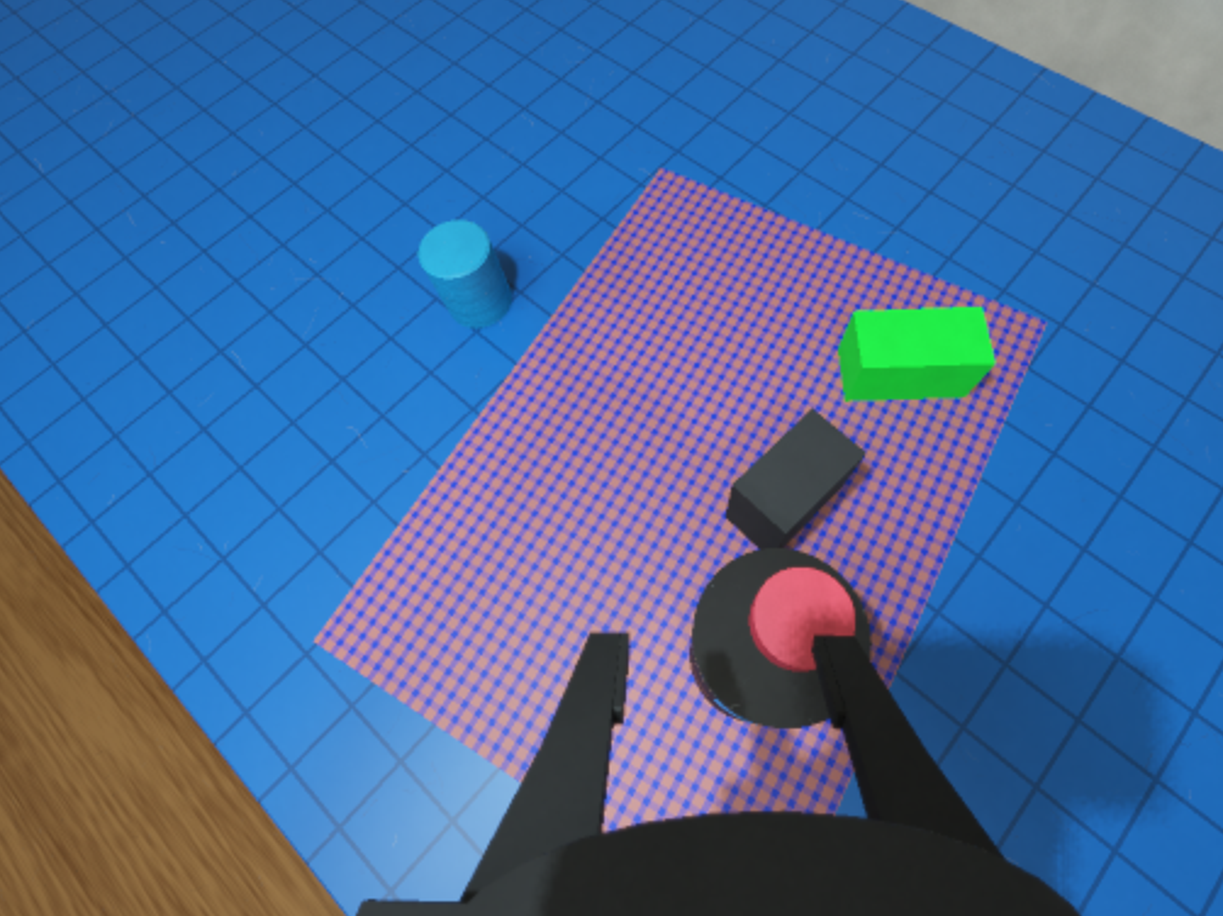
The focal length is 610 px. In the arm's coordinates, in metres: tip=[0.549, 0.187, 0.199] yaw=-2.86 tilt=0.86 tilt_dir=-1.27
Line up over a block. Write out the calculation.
Block: pixel (793, 481)
Going straight down, the gripper lands at: (703, 670)
Error right in the image ≈ 0.045 m
Error up in the image ≈ 0.092 m
Image right, in the arm's axes = (cos(yaw), sin(yaw)) = (cos(-2.86), sin(-2.86)) = (-0.961, -0.278)
Image up, in the arm's axes = (-sin(yaw), cos(yaw)) = (0.278, -0.961)
Move = error right × image right + error up × image up = 0.045 × (-0.961, -0.278) + 0.092 × (0.278, -0.961) = (-0.018, -0.101) m
Target = tip + move = (0.549, 0.187) + (-0.018, -0.101) = (0.531, 0.086) m
Length of the move = √((-0.018)² + (-0.101)²) = 0.103 m
Lined up to begin with (within 0.02 m)? 0.103 ≥ 0.02, so no
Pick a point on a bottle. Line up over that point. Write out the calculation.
Bottle: pixel (778, 634)
Going straight down, the gripper lands at: (703, 670)
Error right in the image ≈ 0.020 m
Error up in the image ≈ 0.008 m
Image right, in the arm's axes = (cos(yaw), sin(yaw)) = (cos(-2.86), sin(-2.86)) = (-0.961, -0.278)
Image up, in the arm's axes = (-sin(yaw), cos(yaw)) = (0.278, -0.961)
Move = error right × image right + error up × image up = 0.020 × (-0.961, -0.278) + 0.008 × (0.278, -0.961) = (-0.017, -0.013) m
Target = tip + move = (0.549, 0.187) + (-0.017, -0.013) = (0.532, 0.174) m
Length of the move = √((-0.017)² + (-0.013)²) = 0.021 m
Lined up to begin with (within 0.02 m)? 0.021 ≥ 0.02, so no
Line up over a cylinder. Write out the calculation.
Cylinder: pixel (466, 274)
Going straight down, the gripper lands at: (703, 670)
Error right in the image ≈ -0.134 m
Error up in the image ≈ 0.222 m
Image right, in the arm's axes = (cos(yaw), sin(yaw)) = (cos(-2.86), sin(-2.86)) = (-0.961, -0.278)
Image up, in the arm's axes = (-sin(yaw), cos(yaw)) = (0.278, -0.961)
Move = error right × image right + error up × image up = -0.134 × (-0.961, -0.278) + 0.222 × (0.278, -0.961) = (0.190, -0.176) m
Target = tip + move = (0.549, 0.187) + (0.190, -0.176) = (0.739, 0.011) m
Length of the move = √(0.190² + (-0.176)²) = 0.259 m
Lined up to begin with (within 0.02 m)? 0.259 ≥ 0.02, so no
